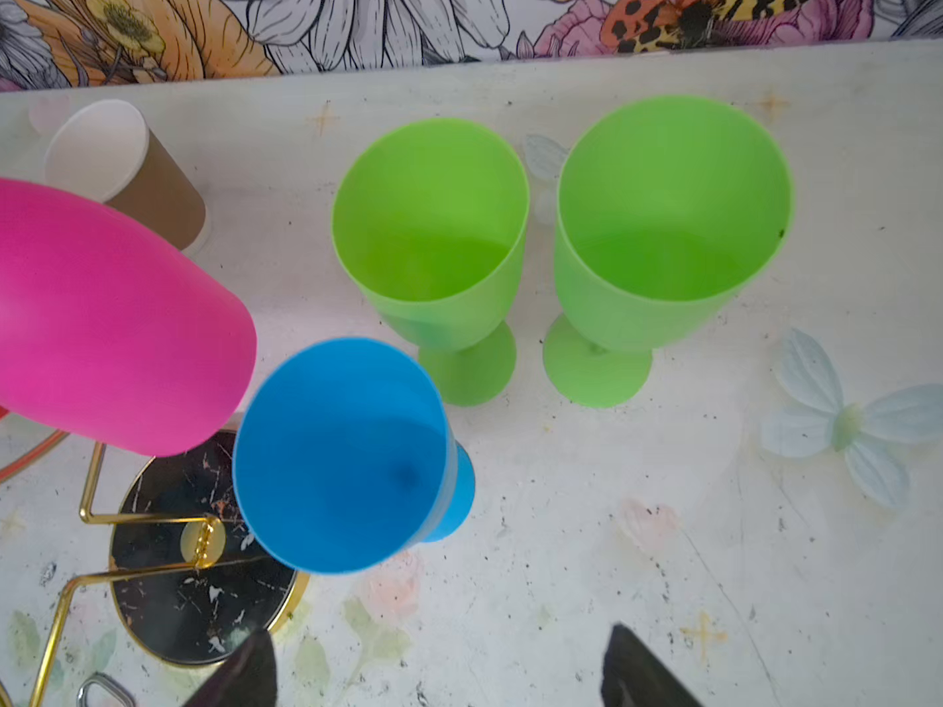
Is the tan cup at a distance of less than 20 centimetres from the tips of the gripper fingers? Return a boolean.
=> False
